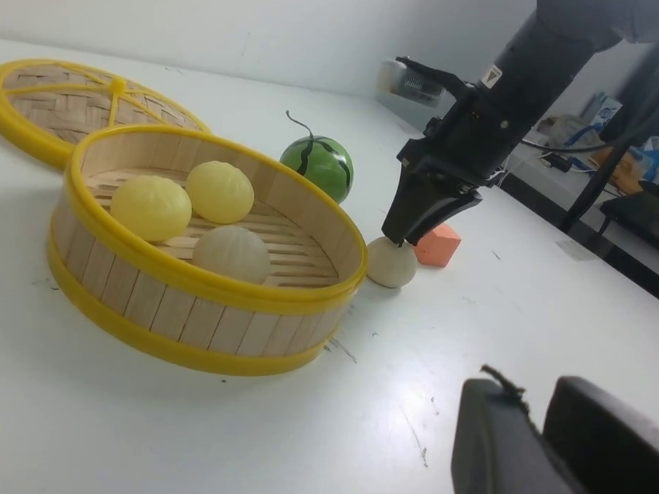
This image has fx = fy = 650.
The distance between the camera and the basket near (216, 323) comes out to 39.4 cm.
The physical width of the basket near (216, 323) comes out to 19.8 cm.
